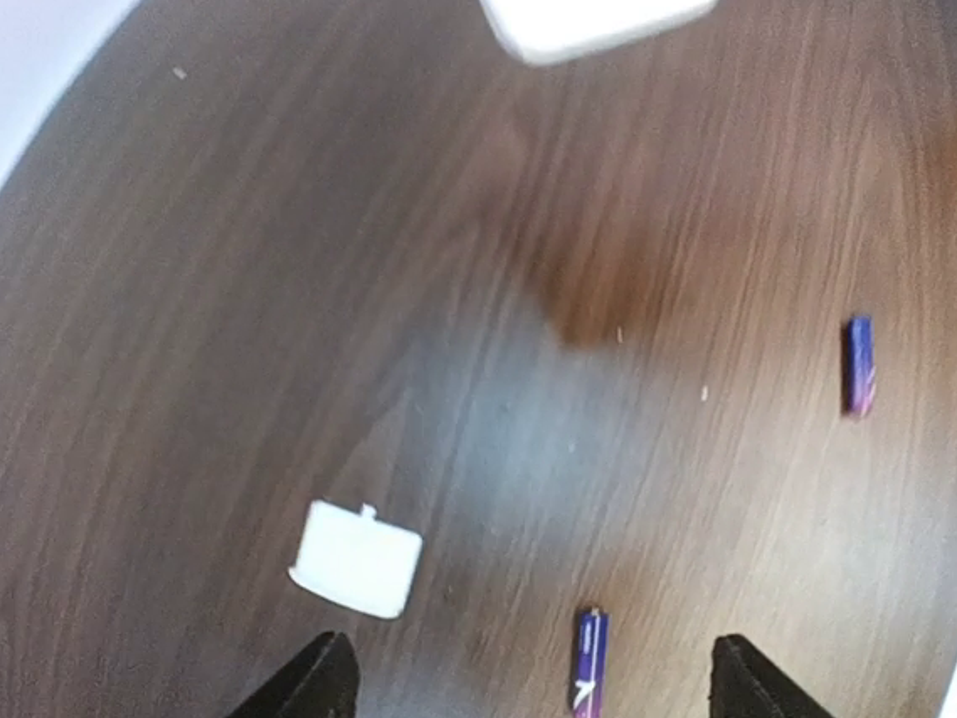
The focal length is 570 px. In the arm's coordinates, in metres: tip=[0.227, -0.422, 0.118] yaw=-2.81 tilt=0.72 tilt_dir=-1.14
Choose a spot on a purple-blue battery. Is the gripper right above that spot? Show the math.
Purple-blue battery: pixel (591, 649)
Going straight down, the gripper lands at: (559, 599)
Offset right in the image ≈ 0.012 m
Offset up in the image ≈ -0.020 m
Image right, in the arm's axes = (cos(yaw), sin(yaw)) = (cos(-2.81), sin(-2.81)) = (-0.946, -0.326)
Image up, in the arm's axes = (-sin(yaw), cos(yaw)) = (0.326, -0.946)
Move = offset right · image right + offset up · image up = 0.012 · (-0.946, -0.326) + (-0.020) · (0.326, -0.946) = (-0.018, 0.015) m
Goal = tip + move = (0.227, -0.422) + (-0.018, 0.015) = (0.209, -0.407) m
Length of the move = √((-0.018)² + 0.015²) = 0.023 m
Lined up (within 0.02 m)? 0.023 ≥ 0.02, so no
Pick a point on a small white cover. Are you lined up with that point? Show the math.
Small white cover: pixel (355, 559)
Going straight down, the gripper lands at: (559, 599)
Offset right in the image ≈ -0.081 m
Offset up in the image ≈ 0.013 m
Image right, in the arm's axes = (cos(yaw), sin(yaw)) = (cos(-2.81), sin(-2.81)) = (-0.946, -0.326)
Image up, in the arm's axes = (-sin(yaw), cos(yaw)) = (0.326, -0.946)
Move = offset right · image right + offset up · image up = -0.081 · (-0.946, -0.326) + 0.013 · (0.326, -0.946) = (0.081, 0.014) m
Goal = tip + move = (0.227, -0.422) + (0.081, 0.014) = (0.308, -0.408) m
Length of the move = √(0.081² + 0.014²) = 0.082 m
Lined up (within 0.02 m)? 0.082 ≥ 0.02, so no
